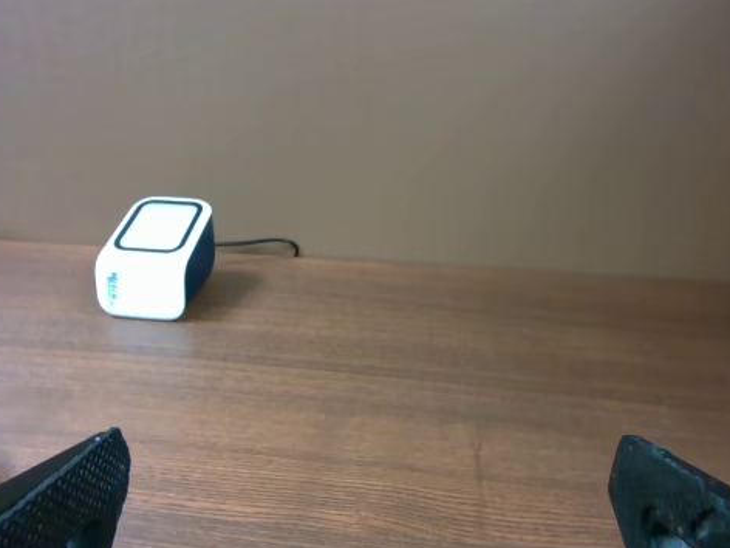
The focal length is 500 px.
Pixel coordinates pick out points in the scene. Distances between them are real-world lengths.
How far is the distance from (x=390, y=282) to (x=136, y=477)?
0.35m

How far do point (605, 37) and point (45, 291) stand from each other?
0.65 m

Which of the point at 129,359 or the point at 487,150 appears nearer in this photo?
the point at 129,359

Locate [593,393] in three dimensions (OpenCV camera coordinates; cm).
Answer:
(19.0, 10.0, 41.5)

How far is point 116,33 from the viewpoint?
0.55m

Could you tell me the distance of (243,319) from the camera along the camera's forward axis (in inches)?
19.78

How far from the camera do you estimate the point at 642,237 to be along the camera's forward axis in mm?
613

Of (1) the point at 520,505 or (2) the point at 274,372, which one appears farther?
(2) the point at 274,372

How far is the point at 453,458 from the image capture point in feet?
1.13

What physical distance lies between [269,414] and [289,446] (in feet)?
0.12

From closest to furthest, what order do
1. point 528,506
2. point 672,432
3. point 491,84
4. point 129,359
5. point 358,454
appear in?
1. point 528,506
2. point 358,454
3. point 672,432
4. point 129,359
5. point 491,84

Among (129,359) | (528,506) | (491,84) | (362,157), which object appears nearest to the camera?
(528,506)

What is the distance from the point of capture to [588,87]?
0.54 metres

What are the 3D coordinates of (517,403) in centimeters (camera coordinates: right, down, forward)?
(12.2, 10.3, 40.1)

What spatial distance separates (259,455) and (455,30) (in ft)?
1.49

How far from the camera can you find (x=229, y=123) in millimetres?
586

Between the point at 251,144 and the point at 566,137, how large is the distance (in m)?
0.36

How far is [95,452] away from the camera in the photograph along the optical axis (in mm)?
84

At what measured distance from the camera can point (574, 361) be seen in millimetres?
456

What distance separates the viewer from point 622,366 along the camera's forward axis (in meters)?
0.45

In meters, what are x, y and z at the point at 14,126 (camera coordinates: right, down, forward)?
(-0.422, -0.178, 0.603)

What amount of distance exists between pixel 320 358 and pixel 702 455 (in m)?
0.30

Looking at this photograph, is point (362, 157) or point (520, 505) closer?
point (520, 505)
